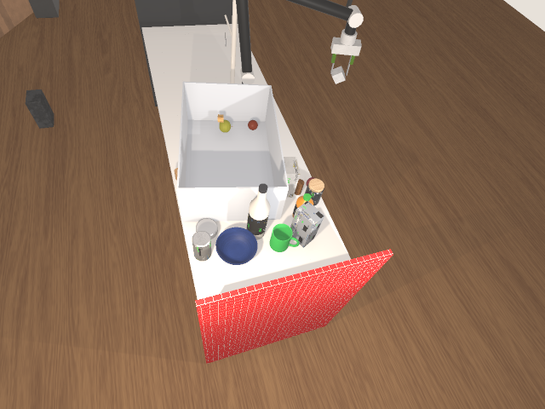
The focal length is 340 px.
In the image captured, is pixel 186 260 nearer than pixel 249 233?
No

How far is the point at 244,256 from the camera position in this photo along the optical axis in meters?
1.300

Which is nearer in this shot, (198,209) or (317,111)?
(198,209)

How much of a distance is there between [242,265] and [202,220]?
0.785ft

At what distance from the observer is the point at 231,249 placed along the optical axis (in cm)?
131.3

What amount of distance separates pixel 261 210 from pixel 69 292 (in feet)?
4.005

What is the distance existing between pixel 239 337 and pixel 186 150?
86.1 cm

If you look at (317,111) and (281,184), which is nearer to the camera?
(281,184)

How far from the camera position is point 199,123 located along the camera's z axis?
5.514 feet

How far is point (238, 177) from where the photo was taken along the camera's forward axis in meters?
1.518

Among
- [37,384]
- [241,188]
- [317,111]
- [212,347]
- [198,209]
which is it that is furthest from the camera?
[317,111]

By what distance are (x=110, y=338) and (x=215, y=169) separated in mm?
973

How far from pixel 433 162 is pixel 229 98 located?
1.793 meters

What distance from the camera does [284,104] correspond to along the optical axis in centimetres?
280.0

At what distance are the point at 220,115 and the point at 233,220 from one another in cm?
54.3

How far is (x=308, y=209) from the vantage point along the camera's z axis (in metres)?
1.250

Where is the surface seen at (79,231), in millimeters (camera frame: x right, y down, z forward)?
(-1103, 153, 1933)

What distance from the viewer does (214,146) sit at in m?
1.603

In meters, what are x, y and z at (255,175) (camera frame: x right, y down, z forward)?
(-0.075, -0.130, 1.536)

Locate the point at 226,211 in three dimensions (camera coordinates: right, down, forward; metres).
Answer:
(-0.183, 0.028, 1.329)

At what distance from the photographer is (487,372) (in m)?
1.779

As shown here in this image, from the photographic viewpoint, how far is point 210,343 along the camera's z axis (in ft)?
4.332

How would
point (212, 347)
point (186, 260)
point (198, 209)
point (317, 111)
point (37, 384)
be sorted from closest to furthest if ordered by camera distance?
point (198, 209) < point (212, 347) < point (37, 384) < point (186, 260) < point (317, 111)
